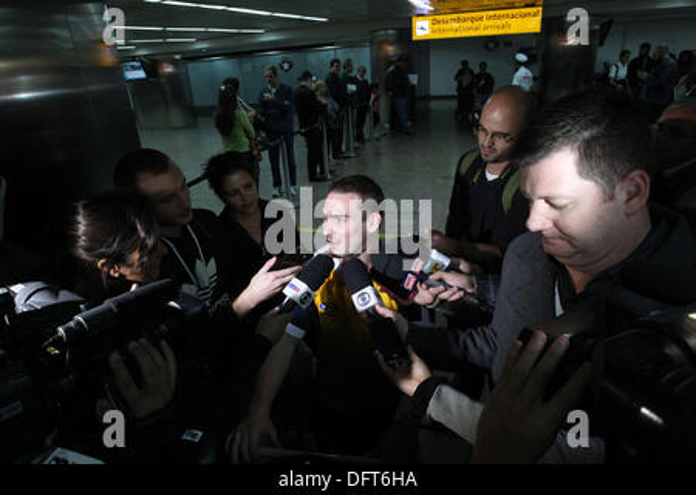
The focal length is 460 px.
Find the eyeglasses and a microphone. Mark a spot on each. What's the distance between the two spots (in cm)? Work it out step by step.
Eyeglasses: at (494, 135), depth ≈ 175.7 cm
Microphone: at (119, 311), depth ≈ 90.4 cm
Gap in the image plane ≈ 113.7 cm
Depth gap = 175.7 - 90.4 = 85.3 cm
Straight-line distance = √(gap in the image plane² + depth gap²) = √(113.7² + 85.3²) = 142.1 cm
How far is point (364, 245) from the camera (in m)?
1.439
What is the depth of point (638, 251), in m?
0.959
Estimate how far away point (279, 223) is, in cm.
187.8
